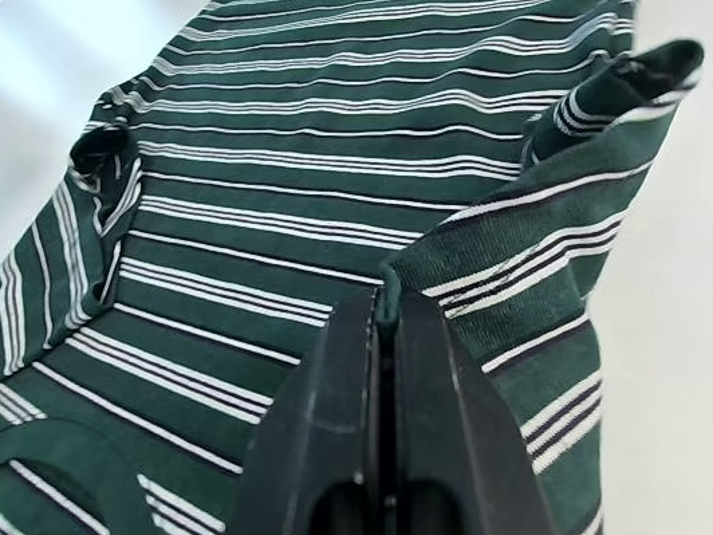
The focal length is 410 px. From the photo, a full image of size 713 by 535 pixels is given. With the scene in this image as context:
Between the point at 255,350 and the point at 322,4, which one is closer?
the point at 255,350

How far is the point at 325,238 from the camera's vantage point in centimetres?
17.6

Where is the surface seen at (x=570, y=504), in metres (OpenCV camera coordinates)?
(0.053, 0.059, 0.095)

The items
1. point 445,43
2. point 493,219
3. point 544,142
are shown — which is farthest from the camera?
point 445,43

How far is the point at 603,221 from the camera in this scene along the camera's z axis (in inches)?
4.79

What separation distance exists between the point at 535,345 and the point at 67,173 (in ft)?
0.989

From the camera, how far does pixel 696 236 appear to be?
122 millimetres

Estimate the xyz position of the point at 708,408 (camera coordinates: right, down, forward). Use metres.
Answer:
(0.095, 0.038, 0.103)

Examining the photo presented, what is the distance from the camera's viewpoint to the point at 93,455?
16.8 cm

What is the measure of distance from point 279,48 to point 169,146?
0.311 ft

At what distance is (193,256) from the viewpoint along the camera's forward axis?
203mm

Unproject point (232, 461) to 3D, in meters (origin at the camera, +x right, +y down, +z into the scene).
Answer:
(-0.044, 0.069, 0.144)

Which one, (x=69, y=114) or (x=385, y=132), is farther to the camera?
(x=69, y=114)

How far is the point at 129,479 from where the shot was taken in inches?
6.17

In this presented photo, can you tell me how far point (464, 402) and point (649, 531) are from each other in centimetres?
8.2

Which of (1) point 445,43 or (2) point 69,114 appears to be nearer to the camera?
(1) point 445,43

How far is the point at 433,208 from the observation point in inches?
6.33

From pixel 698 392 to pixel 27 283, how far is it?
0.315 metres

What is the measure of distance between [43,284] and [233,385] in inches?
6.02

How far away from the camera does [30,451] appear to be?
18.0cm

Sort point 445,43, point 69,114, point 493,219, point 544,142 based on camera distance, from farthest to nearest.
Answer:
1. point 69,114
2. point 445,43
3. point 544,142
4. point 493,219

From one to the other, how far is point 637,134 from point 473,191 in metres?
0.055

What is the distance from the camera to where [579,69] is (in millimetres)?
169
